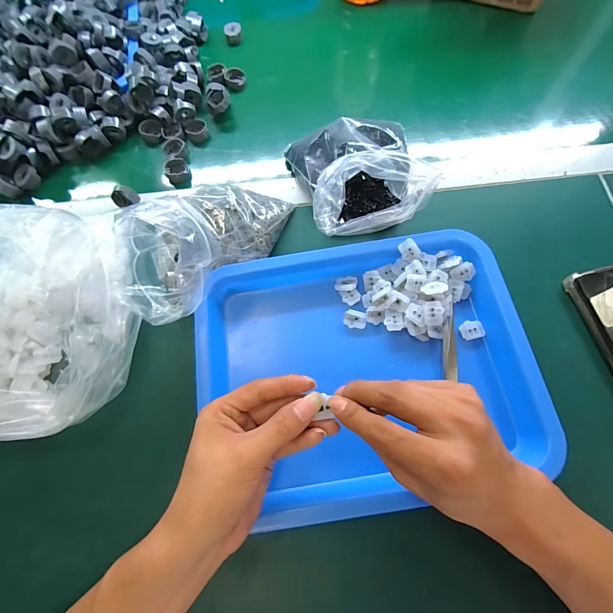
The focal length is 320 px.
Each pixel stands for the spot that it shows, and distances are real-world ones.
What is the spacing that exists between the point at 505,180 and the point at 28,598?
58.8cm

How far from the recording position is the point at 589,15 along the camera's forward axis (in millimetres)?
673

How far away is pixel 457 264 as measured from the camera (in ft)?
1.005

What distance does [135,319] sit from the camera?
1.058 feet

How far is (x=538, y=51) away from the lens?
768 millimetres

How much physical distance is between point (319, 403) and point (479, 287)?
0.195 m

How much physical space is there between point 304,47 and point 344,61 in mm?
80

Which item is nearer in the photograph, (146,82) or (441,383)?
(441,383)

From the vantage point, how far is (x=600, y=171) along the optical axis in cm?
36.1

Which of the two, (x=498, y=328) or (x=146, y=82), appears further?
(x=146, y=82)

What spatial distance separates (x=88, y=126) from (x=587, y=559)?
2.024 ft

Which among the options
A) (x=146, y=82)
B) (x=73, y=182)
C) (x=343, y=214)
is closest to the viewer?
(x=343, y=214)

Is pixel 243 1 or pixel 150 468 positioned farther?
pixel 243 1

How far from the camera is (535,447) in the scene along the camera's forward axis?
25.5 centimetres

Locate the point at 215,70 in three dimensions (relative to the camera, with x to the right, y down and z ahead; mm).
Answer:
(-127, -330, 452)

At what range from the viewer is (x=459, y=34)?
0.529m

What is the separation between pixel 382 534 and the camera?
0.257 meters

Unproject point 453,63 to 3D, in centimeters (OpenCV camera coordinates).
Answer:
(25.8, -42.5, 56.5)

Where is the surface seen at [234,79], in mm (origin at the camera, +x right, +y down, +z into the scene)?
(-99, -312, 444)

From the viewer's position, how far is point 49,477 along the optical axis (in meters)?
0.288

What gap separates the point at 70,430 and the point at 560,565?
0.383 metres

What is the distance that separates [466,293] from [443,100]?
501 mm

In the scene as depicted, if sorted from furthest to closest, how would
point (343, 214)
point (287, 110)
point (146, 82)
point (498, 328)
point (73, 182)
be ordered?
point (287, 110)
point (73, 182)
point (146, 82)
point (343, 214)
point (498, 328)
